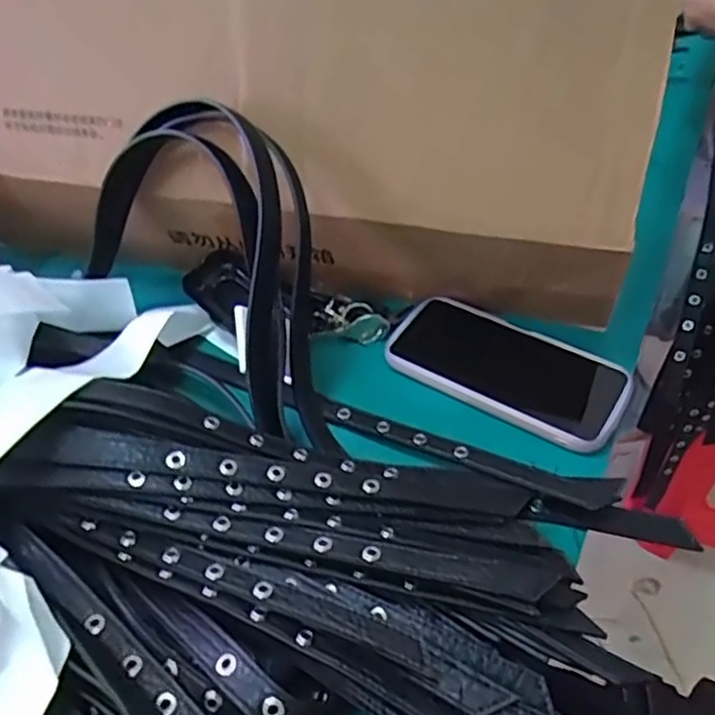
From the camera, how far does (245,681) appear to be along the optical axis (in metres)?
0.321

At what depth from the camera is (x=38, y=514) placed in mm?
406

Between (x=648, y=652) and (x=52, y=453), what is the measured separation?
102.1 centimetres

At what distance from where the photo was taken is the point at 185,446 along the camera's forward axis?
1.357ft

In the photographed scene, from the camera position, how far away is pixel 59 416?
414 mm

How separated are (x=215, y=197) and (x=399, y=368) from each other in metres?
0.188

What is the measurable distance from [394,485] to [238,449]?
9.9cm

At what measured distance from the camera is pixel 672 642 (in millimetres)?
1081

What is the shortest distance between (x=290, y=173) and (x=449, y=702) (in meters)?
0.339

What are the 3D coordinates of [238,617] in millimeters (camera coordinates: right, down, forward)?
(-62, 136, 355)

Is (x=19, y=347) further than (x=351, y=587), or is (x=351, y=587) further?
(x=19, y=347)

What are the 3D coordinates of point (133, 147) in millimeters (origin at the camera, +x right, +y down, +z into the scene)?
(-160, -150, 485)

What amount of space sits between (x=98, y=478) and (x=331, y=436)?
151mm

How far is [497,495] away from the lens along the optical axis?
1.375 ft

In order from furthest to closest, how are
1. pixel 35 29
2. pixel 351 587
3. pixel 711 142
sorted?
1. pixel 711 142
2. pixel 35 29
3. pixel 351 587

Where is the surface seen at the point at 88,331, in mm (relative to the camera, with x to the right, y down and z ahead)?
(-223, -21, 562)

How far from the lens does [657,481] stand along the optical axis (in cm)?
95.7

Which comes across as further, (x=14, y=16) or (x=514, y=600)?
(x=14, y=16)

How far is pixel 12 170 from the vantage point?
56.1 cm

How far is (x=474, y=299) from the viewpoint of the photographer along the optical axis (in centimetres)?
54.9

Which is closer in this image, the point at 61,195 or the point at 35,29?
the point at 35,29

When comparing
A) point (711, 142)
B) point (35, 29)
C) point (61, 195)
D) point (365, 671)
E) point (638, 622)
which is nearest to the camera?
point (365, 671)

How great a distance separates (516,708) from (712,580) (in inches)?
38.09
